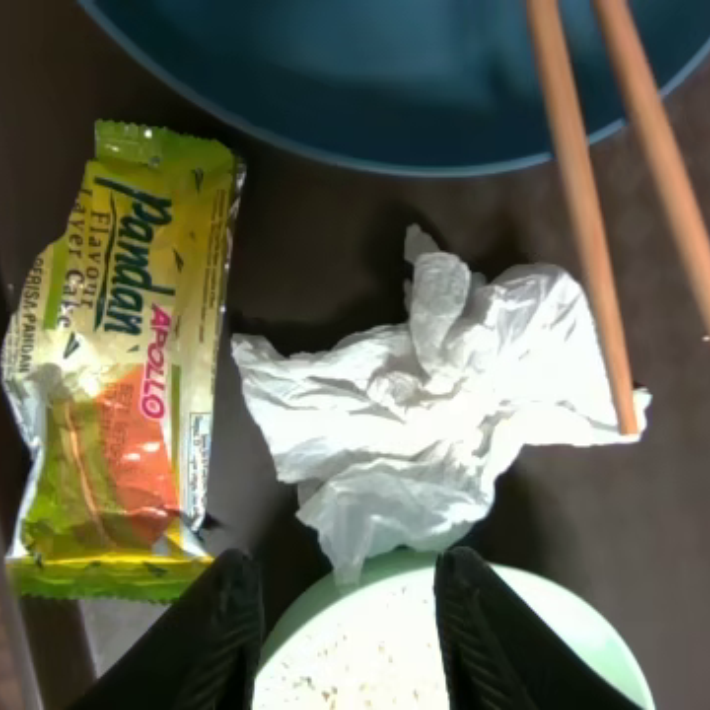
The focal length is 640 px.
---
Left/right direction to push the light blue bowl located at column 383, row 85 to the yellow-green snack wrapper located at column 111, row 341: left.
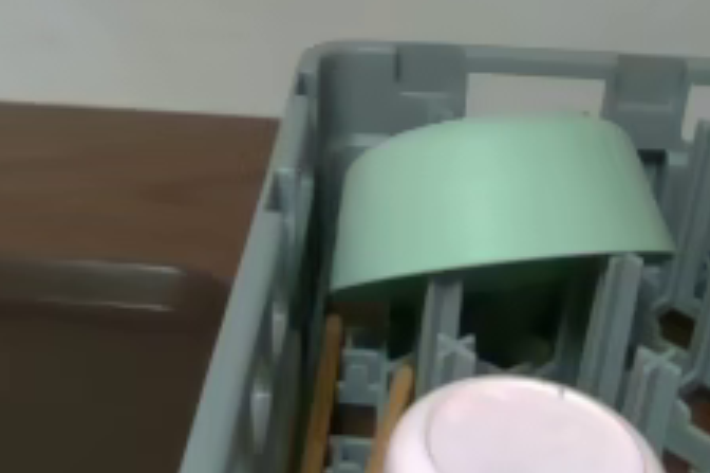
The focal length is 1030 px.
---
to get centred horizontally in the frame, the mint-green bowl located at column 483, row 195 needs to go left.
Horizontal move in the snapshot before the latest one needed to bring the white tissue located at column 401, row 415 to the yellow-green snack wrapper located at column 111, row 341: left.
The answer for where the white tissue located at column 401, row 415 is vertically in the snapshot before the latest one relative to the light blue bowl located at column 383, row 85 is down.
